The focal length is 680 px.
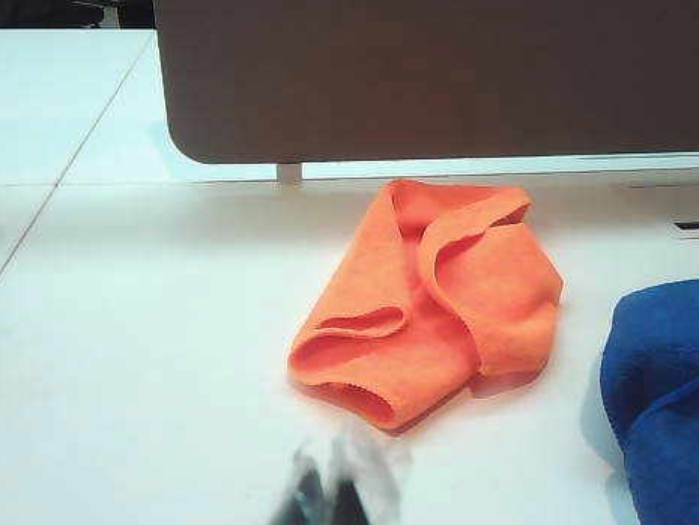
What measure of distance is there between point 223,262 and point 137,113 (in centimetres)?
38.9

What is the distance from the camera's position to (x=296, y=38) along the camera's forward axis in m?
0.566

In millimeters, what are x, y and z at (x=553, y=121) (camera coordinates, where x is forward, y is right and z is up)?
(633, 194, 134)

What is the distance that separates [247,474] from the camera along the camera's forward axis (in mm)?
327

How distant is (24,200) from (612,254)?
0.486 m

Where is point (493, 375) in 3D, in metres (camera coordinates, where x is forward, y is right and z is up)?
(0.391, 0.083, -0.065)

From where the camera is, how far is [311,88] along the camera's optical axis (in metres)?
0.589

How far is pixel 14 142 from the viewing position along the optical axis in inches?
28.37

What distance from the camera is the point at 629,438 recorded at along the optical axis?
29.6cm

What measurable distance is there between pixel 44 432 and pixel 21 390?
40 millimetres

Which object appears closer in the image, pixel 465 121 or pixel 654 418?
pixel 654 418

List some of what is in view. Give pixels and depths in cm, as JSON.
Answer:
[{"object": "orange-pink cloth", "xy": [424, 307], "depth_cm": 41.7}]

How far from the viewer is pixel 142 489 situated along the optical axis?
320 millimetres

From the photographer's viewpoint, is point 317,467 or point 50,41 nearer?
point 317,467

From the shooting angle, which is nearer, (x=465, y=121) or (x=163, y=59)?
(x=163, y=59)

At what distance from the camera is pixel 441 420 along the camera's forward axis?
359 millimetres

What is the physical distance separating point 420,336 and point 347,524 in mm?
315

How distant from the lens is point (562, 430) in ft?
1.155
